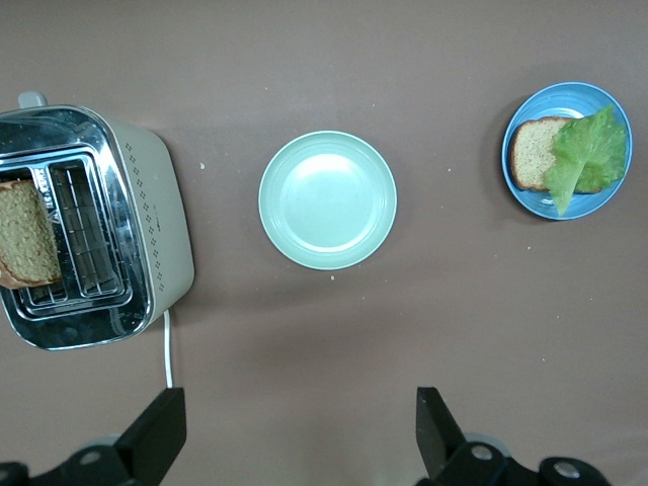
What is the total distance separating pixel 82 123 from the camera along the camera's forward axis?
0.381 m

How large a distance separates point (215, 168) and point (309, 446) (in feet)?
1.537

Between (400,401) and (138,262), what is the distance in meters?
0.460

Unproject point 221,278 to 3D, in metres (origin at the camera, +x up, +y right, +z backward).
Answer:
(-0.048, -0.161, -0.595)

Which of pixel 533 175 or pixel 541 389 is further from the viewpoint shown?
pixel 541 389

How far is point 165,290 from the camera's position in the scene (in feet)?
1.507

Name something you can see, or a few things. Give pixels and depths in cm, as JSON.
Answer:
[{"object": "blue plate", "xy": [566, 95], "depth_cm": 57.2}, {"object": "green lettuce leaf", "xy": [587, 153], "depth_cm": 55.1}, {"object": "toaster", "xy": [161, 233], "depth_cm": 46.3}, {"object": "mint-green plate", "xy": [328, 199], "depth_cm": 58.0}]

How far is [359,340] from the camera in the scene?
0.622 metres

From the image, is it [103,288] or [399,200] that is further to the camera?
[399,200]

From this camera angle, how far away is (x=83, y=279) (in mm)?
406

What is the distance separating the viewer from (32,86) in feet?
1.770

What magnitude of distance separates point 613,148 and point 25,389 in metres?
0.954

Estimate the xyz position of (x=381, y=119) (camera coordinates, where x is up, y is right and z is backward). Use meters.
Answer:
(0.186, 0.079, -0.573)

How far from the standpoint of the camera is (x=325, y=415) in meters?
0.638

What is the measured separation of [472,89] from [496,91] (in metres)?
0.037

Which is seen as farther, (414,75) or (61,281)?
(414,75)

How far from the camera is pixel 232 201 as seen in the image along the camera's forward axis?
1.899ft

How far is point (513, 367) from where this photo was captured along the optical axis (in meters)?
0.643
